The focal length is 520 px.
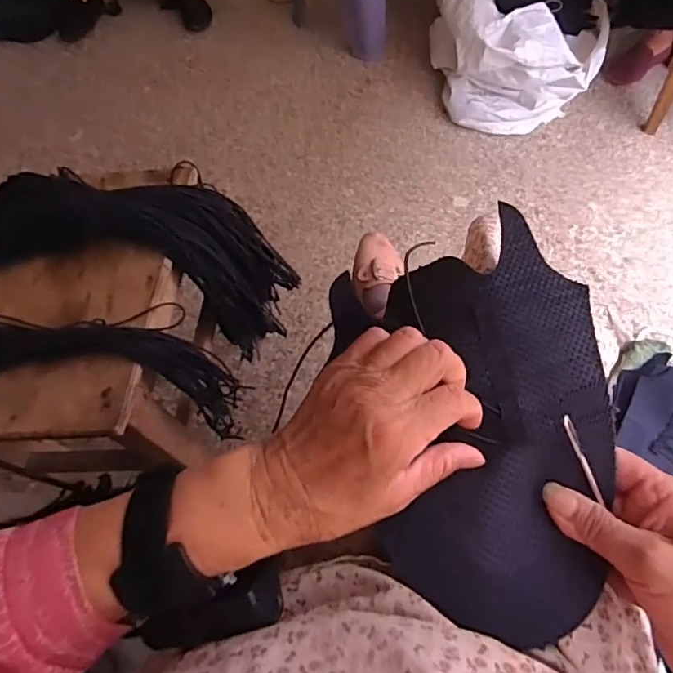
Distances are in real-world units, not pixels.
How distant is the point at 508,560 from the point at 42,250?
0.56m

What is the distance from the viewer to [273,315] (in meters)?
0.77

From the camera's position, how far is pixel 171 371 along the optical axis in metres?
0.57

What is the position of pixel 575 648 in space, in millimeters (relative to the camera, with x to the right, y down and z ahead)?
(134, 168, 297)

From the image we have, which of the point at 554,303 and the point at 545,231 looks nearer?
the point at 554,303

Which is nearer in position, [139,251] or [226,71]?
[139,251]

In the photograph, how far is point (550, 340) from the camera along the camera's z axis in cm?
31.9

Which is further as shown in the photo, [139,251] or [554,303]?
[139,251]

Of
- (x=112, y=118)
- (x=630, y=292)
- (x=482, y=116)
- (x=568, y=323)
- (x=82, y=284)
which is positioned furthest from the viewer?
(x=112, y=118)

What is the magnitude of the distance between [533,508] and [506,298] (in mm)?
126

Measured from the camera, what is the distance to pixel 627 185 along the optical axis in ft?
3.34

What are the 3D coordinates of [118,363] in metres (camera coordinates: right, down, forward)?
(-0.201, 0.018, 0.539)

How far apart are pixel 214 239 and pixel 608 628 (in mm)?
510

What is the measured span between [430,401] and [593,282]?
0.81m

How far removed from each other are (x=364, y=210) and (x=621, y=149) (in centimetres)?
62.2

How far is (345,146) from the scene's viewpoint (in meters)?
1.20

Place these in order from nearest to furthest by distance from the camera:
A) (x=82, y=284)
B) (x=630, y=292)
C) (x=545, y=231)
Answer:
(x=82, y=284) < (x=630, y=292) < (x=545, y=231)

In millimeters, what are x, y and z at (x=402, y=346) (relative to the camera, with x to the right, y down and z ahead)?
(39, 3, 287)

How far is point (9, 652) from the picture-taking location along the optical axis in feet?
0.89

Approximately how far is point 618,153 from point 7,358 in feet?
3.88

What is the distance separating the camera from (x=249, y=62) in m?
1.37

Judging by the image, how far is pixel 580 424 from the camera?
302mm

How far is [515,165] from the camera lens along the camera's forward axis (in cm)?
110.0
